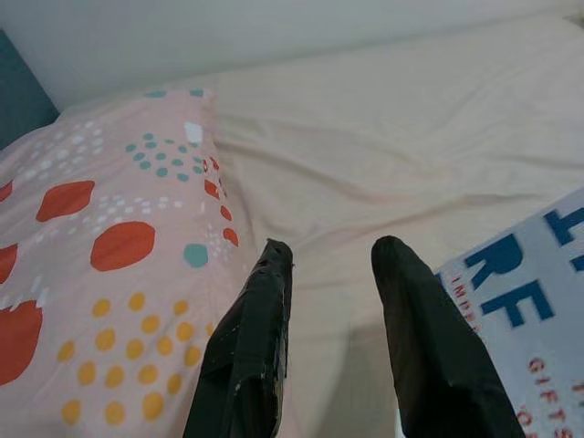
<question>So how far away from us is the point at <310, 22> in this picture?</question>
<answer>approximately 0.824 meters</answer>
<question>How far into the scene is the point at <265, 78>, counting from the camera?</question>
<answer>approximately 0.800 meters</answer>
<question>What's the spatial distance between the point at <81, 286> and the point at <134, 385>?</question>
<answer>approximately 0.101 meters</answer>
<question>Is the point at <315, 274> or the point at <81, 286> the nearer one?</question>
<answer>the point at <81, 286></answer>
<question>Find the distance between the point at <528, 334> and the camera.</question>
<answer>approximately 0.223 meters</answer>
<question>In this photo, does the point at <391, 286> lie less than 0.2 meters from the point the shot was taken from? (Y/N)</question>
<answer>Y</answer>
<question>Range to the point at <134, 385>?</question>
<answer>approximately 0.251 meters</answer>
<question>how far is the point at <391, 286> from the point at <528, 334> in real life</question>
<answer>approximately 0.188 meters</answer>
